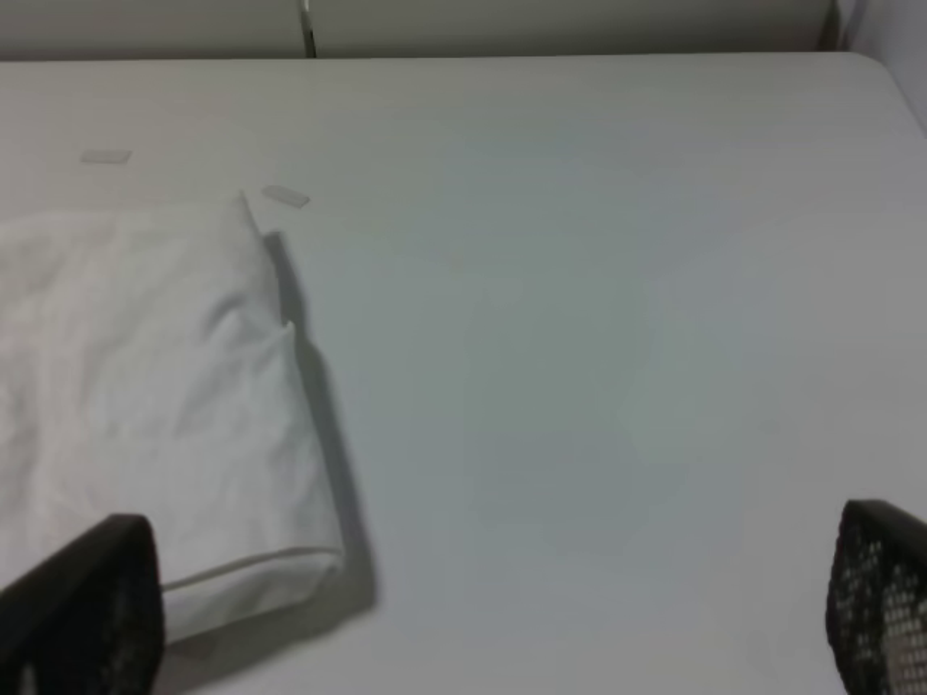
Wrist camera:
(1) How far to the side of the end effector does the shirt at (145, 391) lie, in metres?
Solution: 0.151 metres to the left
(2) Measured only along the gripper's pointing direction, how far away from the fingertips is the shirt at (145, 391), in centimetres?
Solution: 27.5 centimetres
